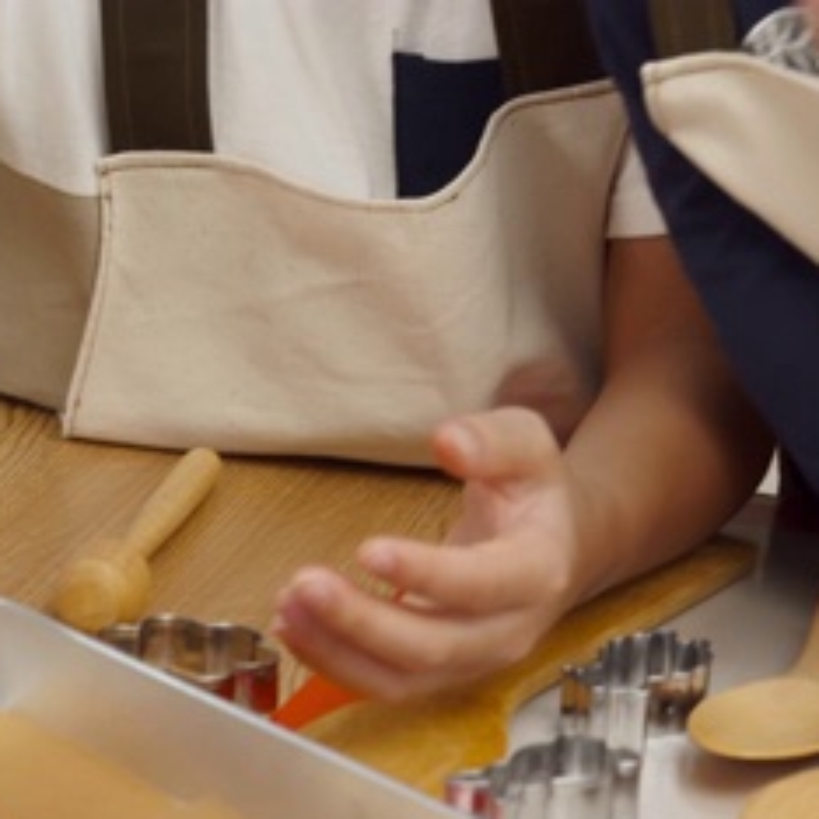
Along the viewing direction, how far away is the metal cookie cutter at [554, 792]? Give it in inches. ~54.5 in
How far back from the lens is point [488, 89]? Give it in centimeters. ~170.3 cm
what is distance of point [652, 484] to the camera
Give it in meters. ~1.592 m
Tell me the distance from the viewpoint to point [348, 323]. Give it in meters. ~1.708 m
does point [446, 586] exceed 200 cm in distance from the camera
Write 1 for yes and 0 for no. 0
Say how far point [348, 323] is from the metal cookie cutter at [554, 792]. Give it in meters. ~0.378 m
